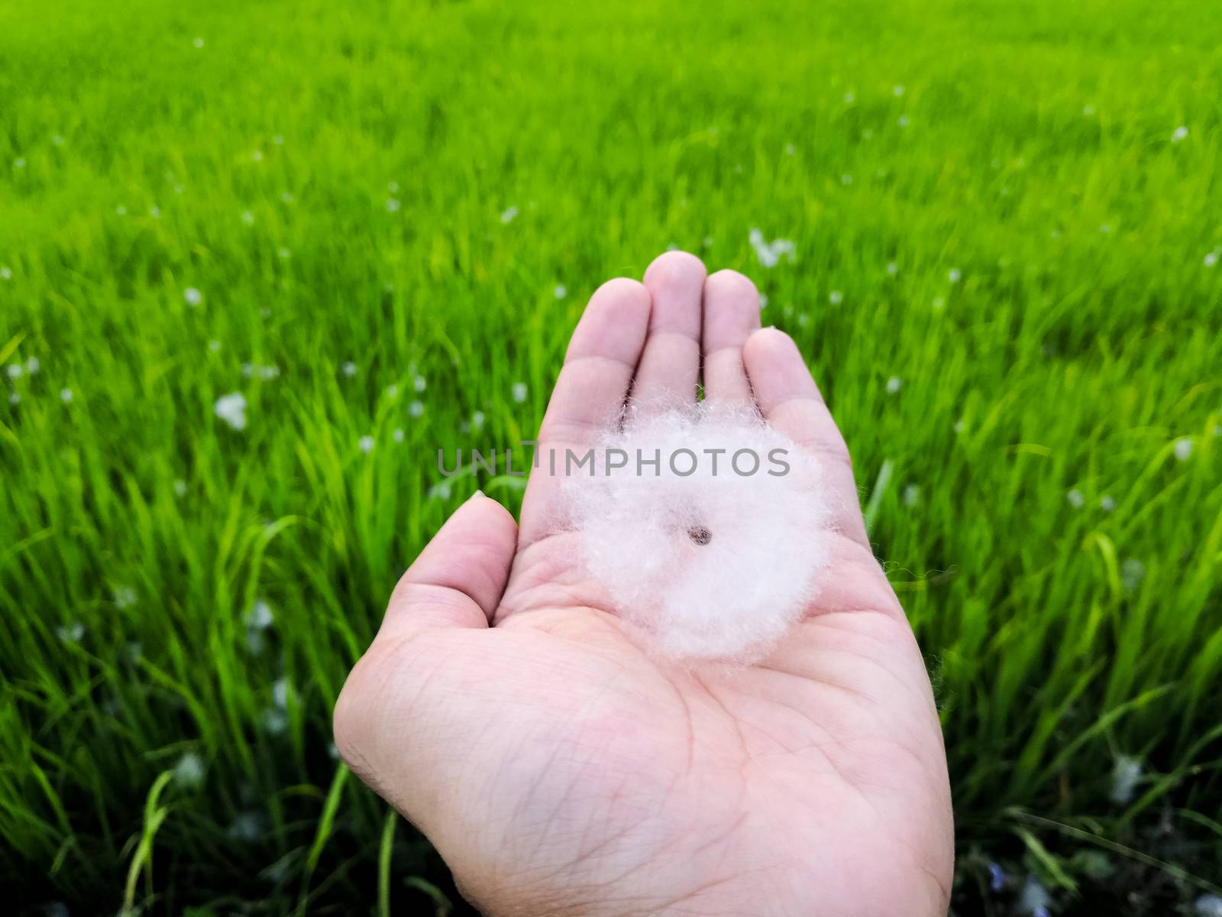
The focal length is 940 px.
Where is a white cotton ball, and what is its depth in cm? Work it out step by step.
Pixel: (703, 527)
Endpoints: (598, 444), (803, 610)
Size in pixels = √((803 - 598)² + (610 - 444)²) = 264 px
Actual size ≈ 6.0 cm
Depth = focal length · actual size / size in pixels = 940 · 6.0 / 264 = 21.4 cm
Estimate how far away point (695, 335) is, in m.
0.25
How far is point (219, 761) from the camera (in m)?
0.18
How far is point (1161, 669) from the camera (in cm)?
19.1
